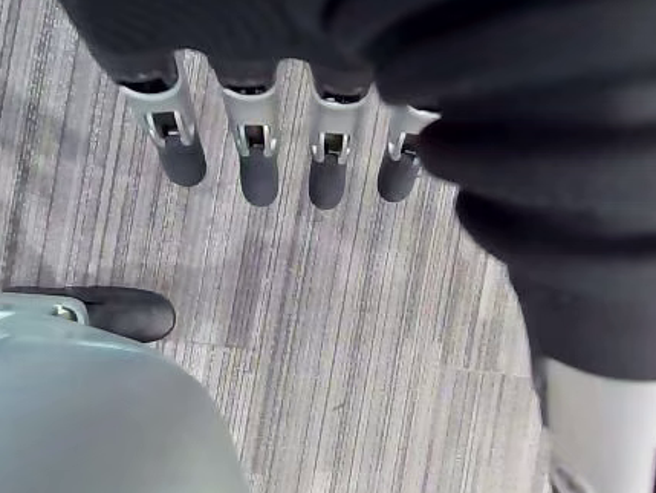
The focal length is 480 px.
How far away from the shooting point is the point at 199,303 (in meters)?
0.58

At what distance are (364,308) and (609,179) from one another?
607 mm

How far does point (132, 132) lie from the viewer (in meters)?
0.56

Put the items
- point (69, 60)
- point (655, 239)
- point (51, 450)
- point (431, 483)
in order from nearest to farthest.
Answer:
point (655, 239) → point (51, 450) → point (69, 60) → point (431, 483)

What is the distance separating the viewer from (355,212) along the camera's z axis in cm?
66.6

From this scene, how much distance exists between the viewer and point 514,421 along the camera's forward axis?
763 mm

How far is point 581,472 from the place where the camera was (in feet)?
0.34

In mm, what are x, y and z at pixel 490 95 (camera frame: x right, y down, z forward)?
(23, -21, 71)

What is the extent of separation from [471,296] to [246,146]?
626mm

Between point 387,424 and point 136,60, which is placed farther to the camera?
point 387,424

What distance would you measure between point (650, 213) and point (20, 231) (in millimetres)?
591

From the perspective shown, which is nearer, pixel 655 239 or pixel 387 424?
pixel 655 239

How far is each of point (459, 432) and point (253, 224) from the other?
0.45 metres

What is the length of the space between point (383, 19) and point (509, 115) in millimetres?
23

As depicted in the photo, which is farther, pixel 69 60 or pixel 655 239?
pixel 69 60

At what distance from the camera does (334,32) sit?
85 millimetres

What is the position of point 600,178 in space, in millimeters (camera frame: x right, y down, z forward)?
(37, -9, 67)

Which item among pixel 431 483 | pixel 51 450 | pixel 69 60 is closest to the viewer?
pixel 51 450

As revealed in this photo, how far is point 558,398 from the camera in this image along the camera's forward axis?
97 mm

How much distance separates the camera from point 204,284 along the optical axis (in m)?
0.59

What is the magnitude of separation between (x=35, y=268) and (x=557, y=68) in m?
0.58

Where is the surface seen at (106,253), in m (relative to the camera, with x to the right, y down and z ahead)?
(-0.255, 0.008, 0.551)

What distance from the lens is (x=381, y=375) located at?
2.208 feet
